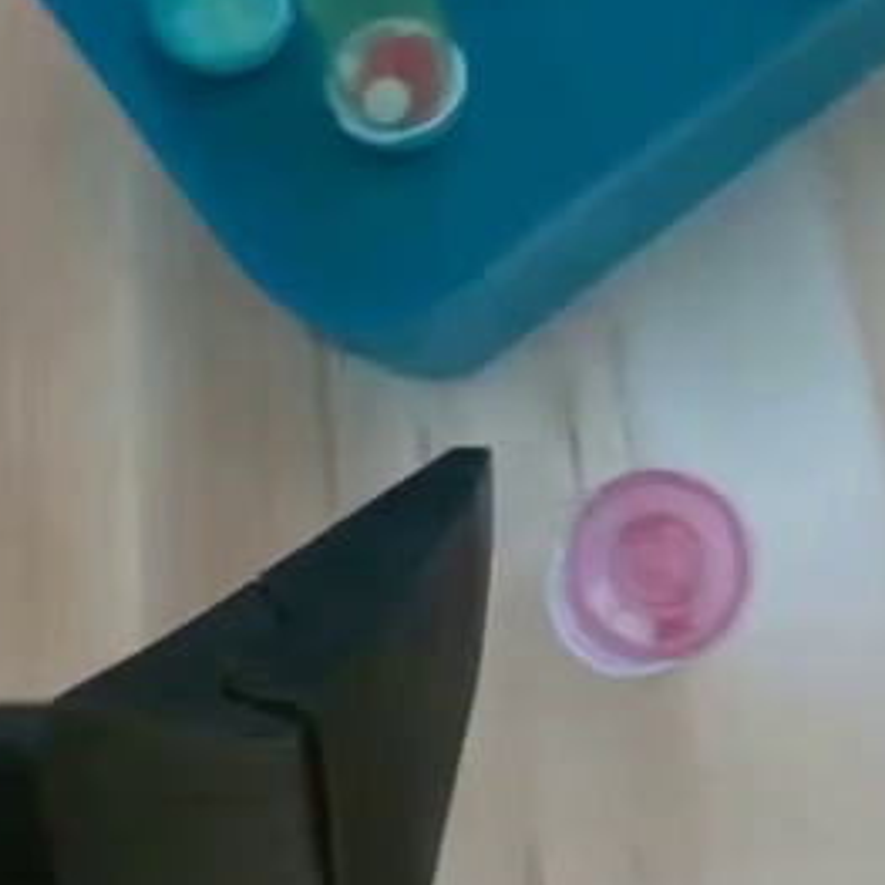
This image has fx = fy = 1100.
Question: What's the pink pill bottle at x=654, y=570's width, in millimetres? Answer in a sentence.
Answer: The pink pill bottle at x=654, y=570 is roughly 22 millimetres across.

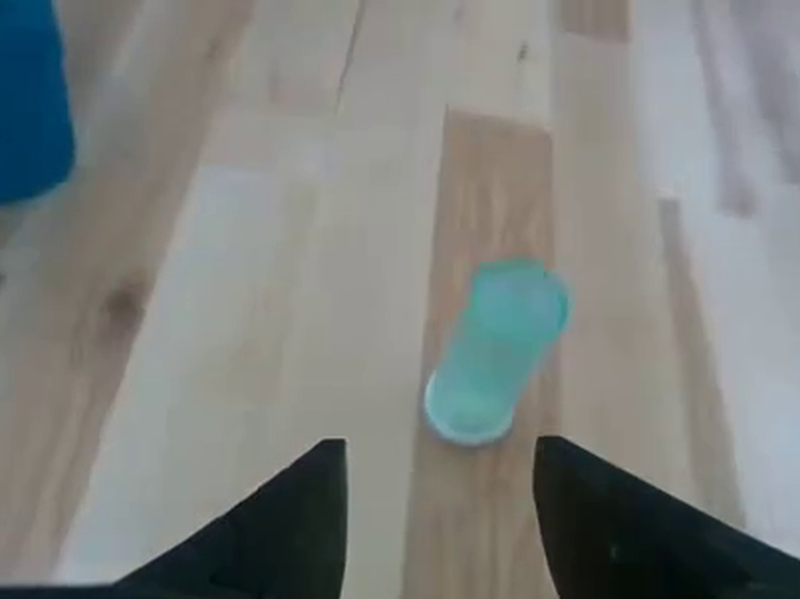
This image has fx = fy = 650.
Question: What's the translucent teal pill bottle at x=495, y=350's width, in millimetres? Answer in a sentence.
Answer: The translucent teal pill bottle at x=495, y=350 is roughly 22 millimetres across.

